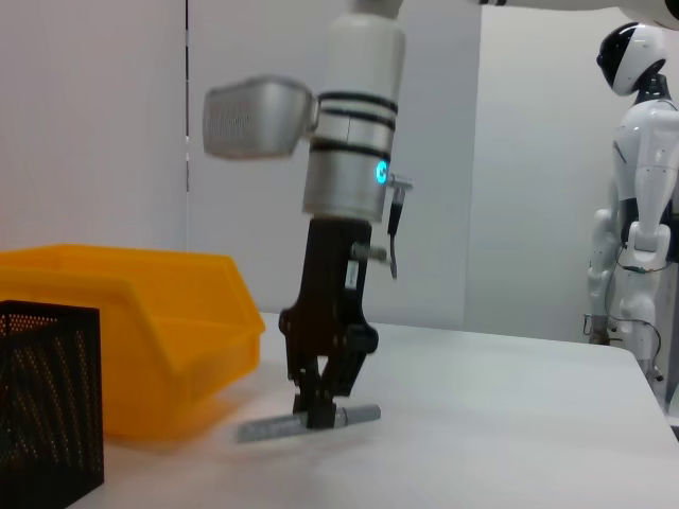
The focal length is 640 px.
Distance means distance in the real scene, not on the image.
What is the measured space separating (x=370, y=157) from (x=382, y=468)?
0.671ft

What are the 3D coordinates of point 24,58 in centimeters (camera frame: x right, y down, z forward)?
(-29.9, -19.3, 63.6)

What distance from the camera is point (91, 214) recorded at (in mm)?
740

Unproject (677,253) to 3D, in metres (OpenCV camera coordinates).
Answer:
(0.937, -0.009, 1.774)

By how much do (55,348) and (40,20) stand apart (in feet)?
1.440

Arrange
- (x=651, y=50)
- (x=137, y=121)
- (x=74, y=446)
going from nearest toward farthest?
(x=74, y=446) → (x=137, y=121) → (x=651, y=50)

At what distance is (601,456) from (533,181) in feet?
6.819

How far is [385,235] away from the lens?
2.798 feet

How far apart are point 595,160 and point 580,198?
0.145 m

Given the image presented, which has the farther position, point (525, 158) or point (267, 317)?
point (525, 158)

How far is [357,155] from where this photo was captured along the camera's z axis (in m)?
0.408

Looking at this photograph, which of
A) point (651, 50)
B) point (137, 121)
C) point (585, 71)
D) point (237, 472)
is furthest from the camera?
point (585, 71)

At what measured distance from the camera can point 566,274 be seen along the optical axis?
7.990ft

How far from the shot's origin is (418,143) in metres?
0.833

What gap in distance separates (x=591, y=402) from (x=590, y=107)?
2.023 m

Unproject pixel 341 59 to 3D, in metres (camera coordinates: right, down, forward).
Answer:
(0.005, -0.124, 0.408)

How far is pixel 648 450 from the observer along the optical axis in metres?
0.471

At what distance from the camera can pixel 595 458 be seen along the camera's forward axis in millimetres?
455

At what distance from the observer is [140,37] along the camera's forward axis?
0.807 m

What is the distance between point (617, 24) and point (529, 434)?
7.276 feet

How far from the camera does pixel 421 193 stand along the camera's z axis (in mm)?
838

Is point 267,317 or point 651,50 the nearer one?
point 267,317

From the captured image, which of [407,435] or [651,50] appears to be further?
[651,50]
